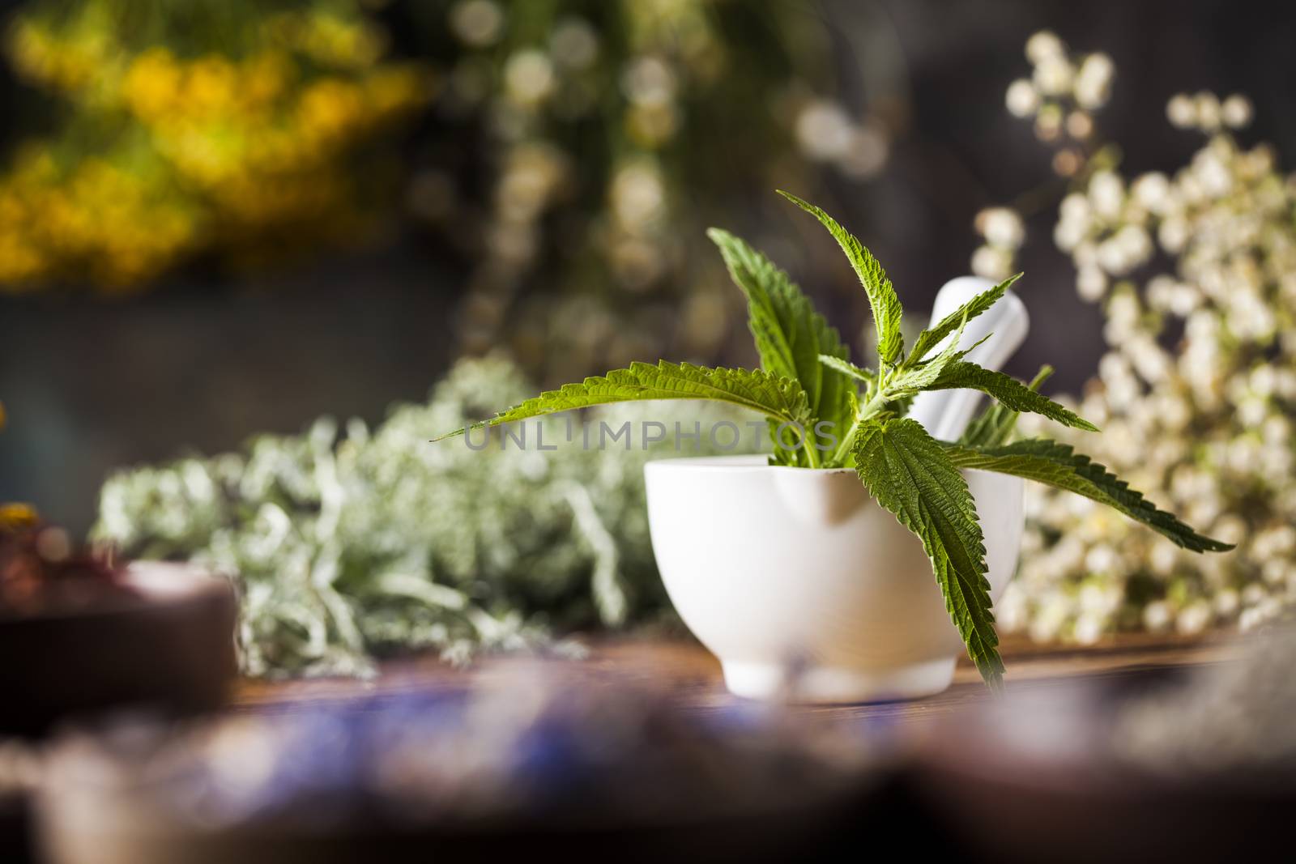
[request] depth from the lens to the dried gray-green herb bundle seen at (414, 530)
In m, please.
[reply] 0.551m
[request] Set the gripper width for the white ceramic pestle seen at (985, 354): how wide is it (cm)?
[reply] 2.2cm
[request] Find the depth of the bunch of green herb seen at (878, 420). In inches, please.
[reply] 15.8in
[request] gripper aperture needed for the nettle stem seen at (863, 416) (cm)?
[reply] 0.4cm
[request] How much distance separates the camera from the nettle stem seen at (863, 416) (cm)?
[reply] 40.3cm
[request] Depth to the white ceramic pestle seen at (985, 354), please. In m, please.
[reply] 0.452m
